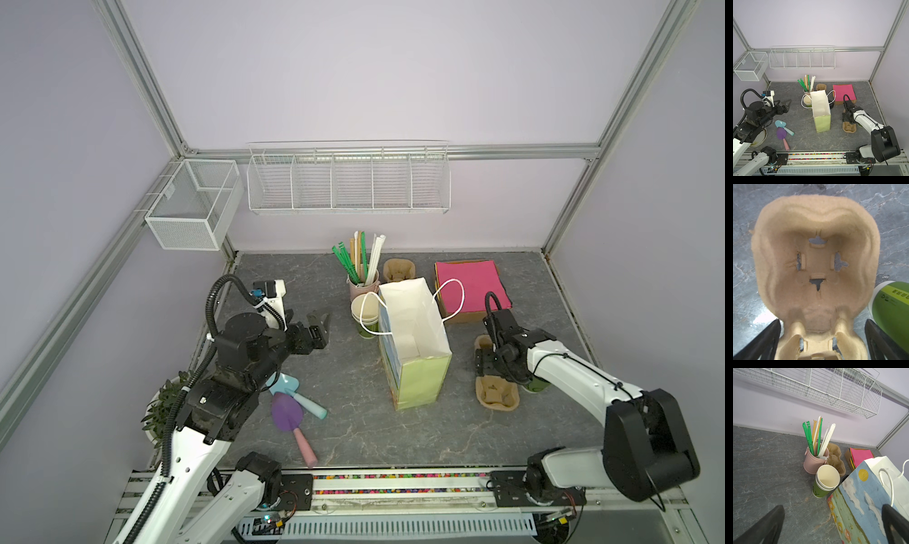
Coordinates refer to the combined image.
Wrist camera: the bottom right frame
fingertip plane to the open paper bag at 863,497: 12 centimetres
the open paper bag at 863,497 horizontal side vs hand: right
